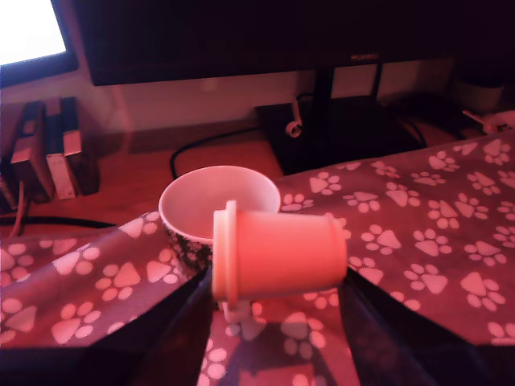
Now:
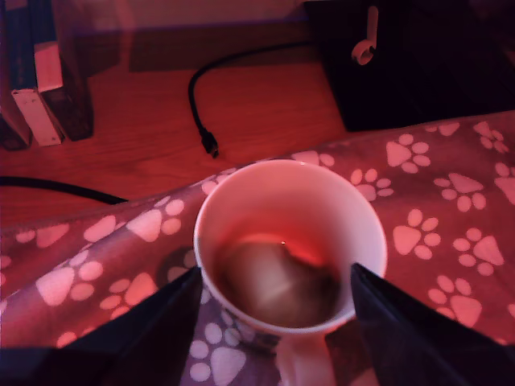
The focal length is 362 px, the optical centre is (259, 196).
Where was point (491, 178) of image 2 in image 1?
[383, 192]
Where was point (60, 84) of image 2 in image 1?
[79, 151]
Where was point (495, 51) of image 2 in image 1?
[392, 124]
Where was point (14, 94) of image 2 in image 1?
[47, 158]
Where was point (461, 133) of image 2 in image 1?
[362, 168]
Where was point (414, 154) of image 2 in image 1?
[329, 184]
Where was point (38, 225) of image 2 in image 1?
[55, 237]
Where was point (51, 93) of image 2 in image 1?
[73, 157]
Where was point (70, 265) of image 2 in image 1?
[76, 250]
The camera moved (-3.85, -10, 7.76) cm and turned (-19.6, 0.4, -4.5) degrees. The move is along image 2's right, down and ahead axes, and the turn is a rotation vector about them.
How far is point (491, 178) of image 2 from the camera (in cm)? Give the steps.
In image 1: (383, 192)
Lens distortion: small
Corrected for the turn = (383, 192) rotated by (19.6, -0.4, 4.5) degrees = (393, 74)
Shift in y = 74 − 178 = -104 px
Pixels from centre = 74 − 196 = -122 px
Depth = (focal length × move down − pixels from centre × move ahead) / shift = (362 × (-10) − (-122) × 7.76) / (-104) = (-3620 − (-946.72)) / (-104) = -2673.28 / (-104) = 25.7 cm
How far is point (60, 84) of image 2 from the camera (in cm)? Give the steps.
In image 1: (79, 151)
Lens distortion: small
Corrected for the turn = (79, 151) rotated by (19.6, -0.4, 4.5) degrees = (64, -3)
Shift in y = -3 − 84 = -87 px
Pixels from centre = -3 − 196 = -199 px
Depth = (focal length × move down − pixels from centre × move ahead) / shift = (362 × (-10) − (-199) × 7.76) / (-87) = (-3620 − (-1544.24)) / (-87) = -2075.76 / (-87) = 23.9 cm
